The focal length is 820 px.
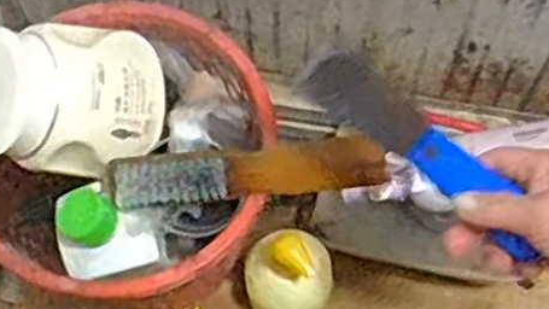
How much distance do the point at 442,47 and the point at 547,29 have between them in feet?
0.33

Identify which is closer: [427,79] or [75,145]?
[75,145]

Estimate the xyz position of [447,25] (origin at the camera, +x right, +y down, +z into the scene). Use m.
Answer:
(0.158, -0.117, 0.752)

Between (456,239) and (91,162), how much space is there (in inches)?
11.97

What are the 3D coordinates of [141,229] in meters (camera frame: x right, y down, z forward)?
(-0.106, 0.060, 0.658)

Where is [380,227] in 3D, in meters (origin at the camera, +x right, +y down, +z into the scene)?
(0.108, 0.074, 0.826)

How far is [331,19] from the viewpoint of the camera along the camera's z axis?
0.77 m

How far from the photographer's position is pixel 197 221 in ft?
2.21

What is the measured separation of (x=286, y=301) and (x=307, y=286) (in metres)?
0.02

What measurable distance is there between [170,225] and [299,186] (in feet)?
0.38

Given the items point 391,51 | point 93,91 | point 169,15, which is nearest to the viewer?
point 93,91

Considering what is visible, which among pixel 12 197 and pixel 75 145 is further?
pixel 12 197

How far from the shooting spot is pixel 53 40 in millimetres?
628

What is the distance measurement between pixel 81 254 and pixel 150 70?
0.16 meters

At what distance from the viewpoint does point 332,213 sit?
2.725 ft

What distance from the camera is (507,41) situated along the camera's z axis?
755 mm

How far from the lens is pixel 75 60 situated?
625mm

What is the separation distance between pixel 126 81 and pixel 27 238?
0.545ft

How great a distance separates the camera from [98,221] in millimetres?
638

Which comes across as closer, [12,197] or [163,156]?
[163,156]

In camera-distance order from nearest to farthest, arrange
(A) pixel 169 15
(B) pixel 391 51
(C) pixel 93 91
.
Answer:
1. (C) pixel 93 91
2. (A) pixel 169 15
3. (B) pixel 391 51

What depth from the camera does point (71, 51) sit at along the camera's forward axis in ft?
2.06

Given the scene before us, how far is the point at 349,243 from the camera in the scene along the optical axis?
2.742 feet
